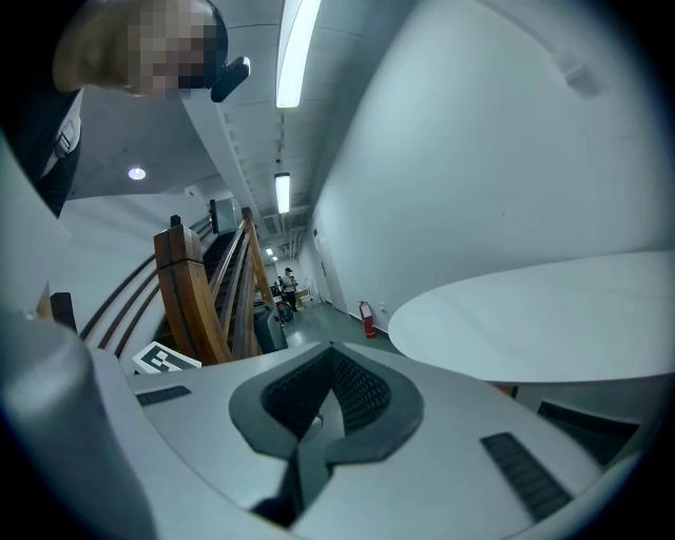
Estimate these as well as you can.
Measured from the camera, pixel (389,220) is 121.8 cm away.
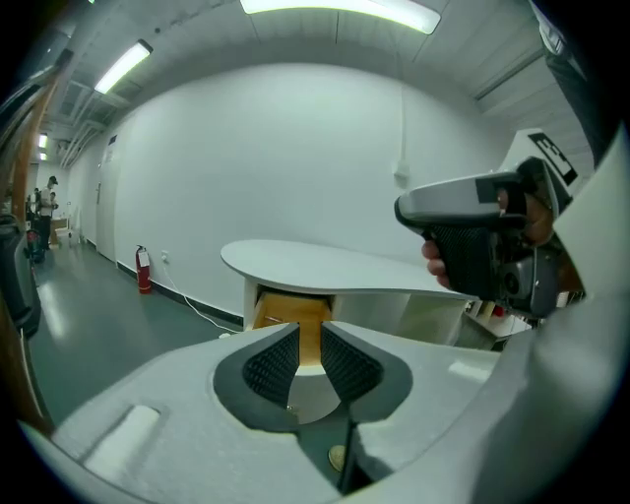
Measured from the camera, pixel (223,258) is 38.7 cm away.
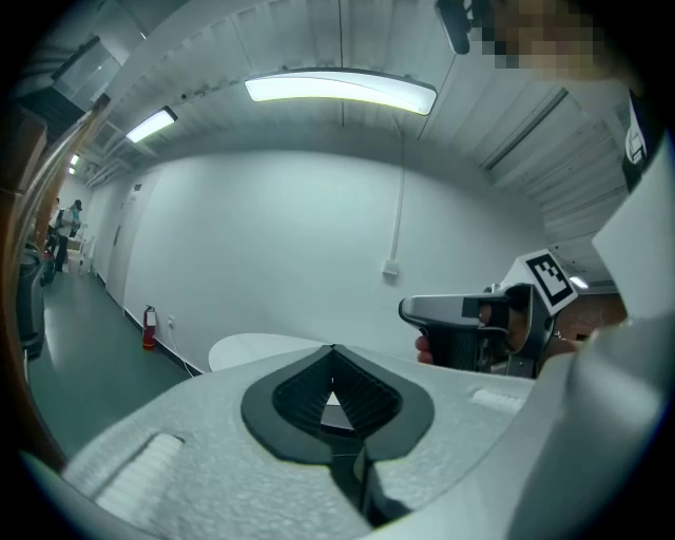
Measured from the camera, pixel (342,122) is 122.0 cm away.
